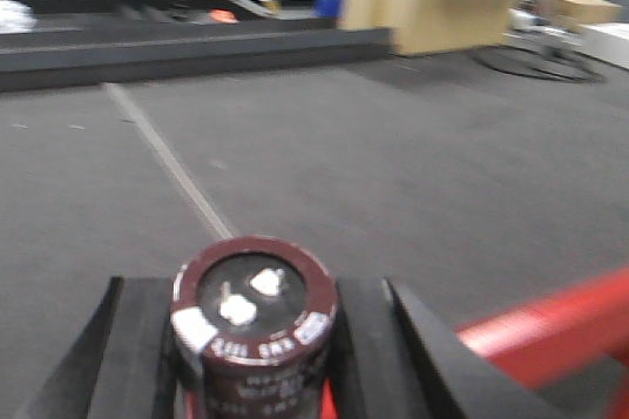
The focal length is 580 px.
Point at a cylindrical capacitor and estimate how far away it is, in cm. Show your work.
Pixel: (256, 362)
Opposite edges: (175, 349), (329, 349)
Size in the image = 329 - 175 = 154 px
Real size ≈ 2.7 cm
Distance from the camera = focal length · real size / size in the image = 580 · 2.7 / 154 = 10.2 cm
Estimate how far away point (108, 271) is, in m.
0.685
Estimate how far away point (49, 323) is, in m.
0.602
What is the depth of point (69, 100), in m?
1.153
